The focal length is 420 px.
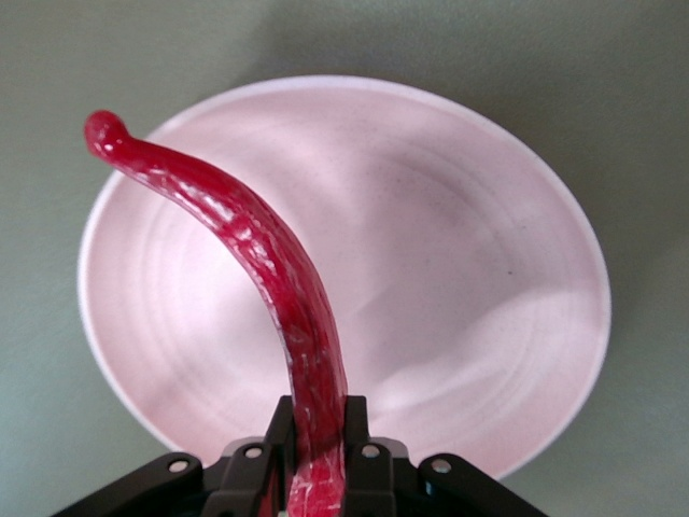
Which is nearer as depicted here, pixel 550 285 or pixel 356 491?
pixel 356 491

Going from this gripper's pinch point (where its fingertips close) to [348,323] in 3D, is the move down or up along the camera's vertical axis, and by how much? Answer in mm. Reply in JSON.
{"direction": "up", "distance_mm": 37}

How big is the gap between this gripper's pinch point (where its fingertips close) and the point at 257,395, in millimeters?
48

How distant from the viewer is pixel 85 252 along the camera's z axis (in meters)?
0.155

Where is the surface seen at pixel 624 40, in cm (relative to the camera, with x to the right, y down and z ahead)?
(8.4, -6.8, 12.6)

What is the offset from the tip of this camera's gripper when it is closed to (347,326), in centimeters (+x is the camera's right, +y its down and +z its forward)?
(1.0, -3.5, 1.3)

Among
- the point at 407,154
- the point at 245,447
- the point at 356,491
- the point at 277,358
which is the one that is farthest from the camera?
the point at 277,358

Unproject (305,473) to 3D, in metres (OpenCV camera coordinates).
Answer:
(-0.014, 0.067, 0.132)

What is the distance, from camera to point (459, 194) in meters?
0.146

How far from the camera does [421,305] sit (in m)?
0.170

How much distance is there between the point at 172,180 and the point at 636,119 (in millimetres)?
144

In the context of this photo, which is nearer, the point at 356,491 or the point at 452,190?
the point at 356,491

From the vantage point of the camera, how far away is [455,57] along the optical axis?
13.2 cm

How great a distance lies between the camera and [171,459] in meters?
0.110

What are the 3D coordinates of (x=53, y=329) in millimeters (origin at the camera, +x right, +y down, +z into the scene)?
(-146, 33, 205)

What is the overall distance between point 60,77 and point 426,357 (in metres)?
0.177

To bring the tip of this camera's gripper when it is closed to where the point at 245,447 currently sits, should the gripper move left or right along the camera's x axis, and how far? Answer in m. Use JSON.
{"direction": "left", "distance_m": 0.019}

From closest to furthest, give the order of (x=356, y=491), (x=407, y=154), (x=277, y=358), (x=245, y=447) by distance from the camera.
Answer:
(x=356, y=491) → (x=245, y=447) → (x=407, y=154) → (x=277, y=358)

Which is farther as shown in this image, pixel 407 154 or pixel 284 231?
pixel 407 154

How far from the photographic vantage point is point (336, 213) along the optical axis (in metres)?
0.156

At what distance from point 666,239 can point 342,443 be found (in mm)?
138

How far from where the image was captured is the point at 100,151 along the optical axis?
10.9cm

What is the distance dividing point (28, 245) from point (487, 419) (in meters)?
0.217

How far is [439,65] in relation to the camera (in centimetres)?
13.4

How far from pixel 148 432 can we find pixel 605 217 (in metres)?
0.252

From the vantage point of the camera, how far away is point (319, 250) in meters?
0.164

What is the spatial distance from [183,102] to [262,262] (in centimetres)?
7.7
